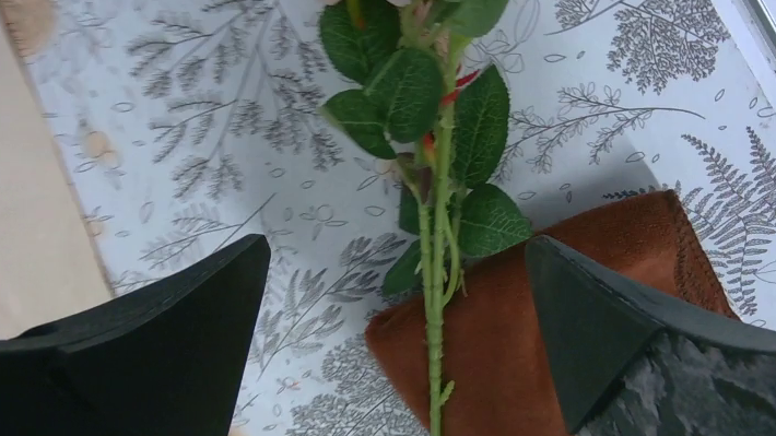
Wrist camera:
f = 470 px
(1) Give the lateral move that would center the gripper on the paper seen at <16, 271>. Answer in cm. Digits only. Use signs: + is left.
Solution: 19.5
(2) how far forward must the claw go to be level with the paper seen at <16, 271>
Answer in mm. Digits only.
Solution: 39
